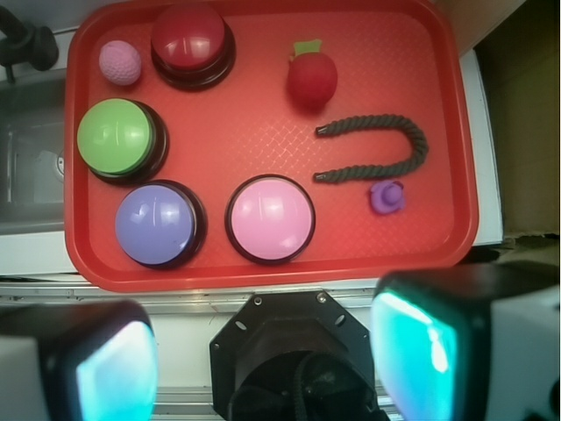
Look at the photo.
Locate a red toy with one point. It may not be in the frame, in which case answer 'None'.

(311, 80)

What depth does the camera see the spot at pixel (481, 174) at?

0.297 m

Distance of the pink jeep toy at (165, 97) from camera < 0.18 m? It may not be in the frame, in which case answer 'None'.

None

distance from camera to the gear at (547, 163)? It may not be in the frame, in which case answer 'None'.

None

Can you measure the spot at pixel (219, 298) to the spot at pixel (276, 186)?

0.125 m

